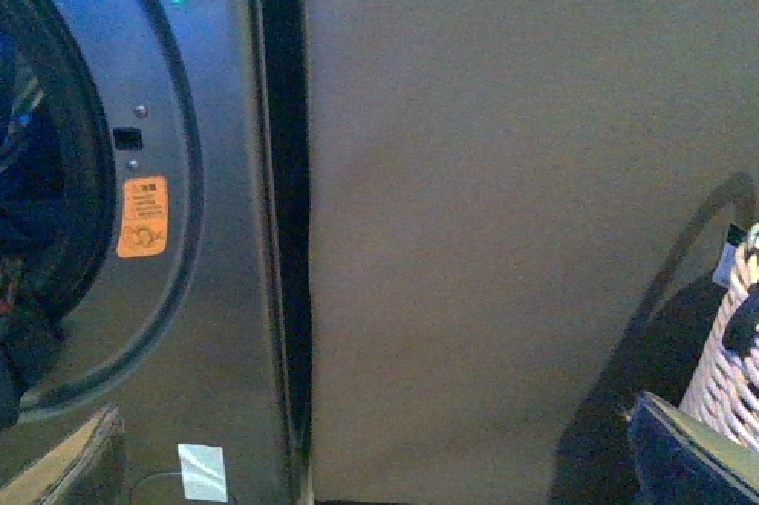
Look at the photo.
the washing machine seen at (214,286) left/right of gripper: left
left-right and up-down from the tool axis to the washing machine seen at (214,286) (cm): 8.3 left; 16.6 down
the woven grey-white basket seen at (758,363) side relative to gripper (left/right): right
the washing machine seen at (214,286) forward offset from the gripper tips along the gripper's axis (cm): 31.6
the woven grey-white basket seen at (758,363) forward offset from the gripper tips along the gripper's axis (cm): 16.0
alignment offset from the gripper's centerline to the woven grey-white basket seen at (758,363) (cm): 20.9 right; 11.5 down
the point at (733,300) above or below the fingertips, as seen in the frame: above
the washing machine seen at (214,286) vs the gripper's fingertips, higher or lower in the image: higher
